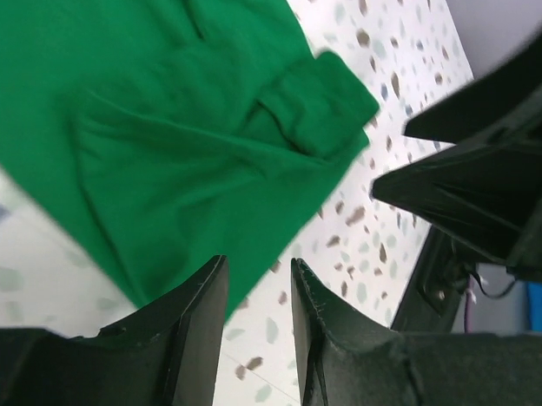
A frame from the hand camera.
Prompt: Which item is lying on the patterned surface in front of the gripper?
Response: A piece of fabric is lying on the patterned surface.

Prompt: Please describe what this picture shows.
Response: The picture shows a folded green cloth lying on a white surface patterned with small brown and pale grey-green marks, with black gripper fingers at the bottom and another dark, out-of-focus object at the right.

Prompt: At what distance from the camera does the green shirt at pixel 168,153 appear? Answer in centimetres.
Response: The depth of the green shirt at pixel 168,153 is 19.0 centimeters.

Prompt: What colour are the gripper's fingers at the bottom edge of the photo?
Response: The gripper's fingers are black.

